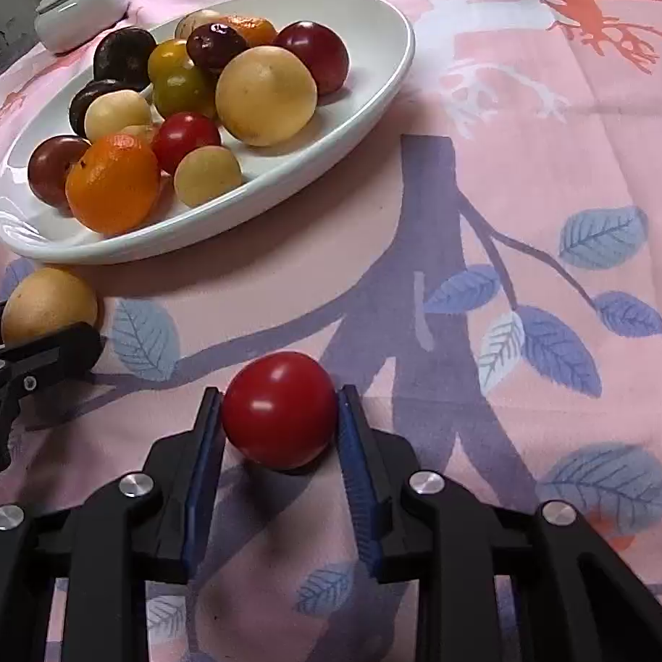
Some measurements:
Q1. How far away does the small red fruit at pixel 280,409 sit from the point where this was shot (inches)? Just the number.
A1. 4.3

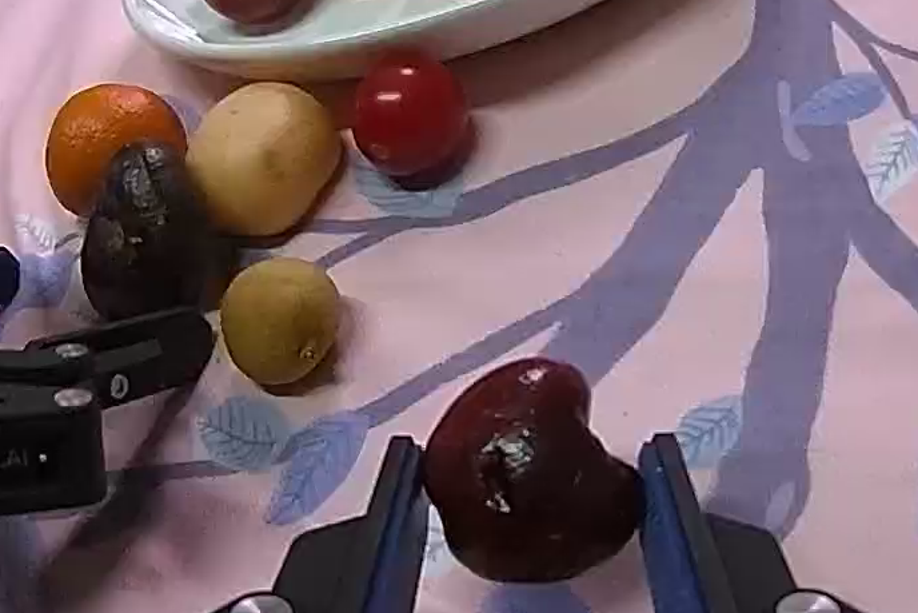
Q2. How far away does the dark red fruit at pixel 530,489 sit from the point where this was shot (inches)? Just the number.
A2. 4.3

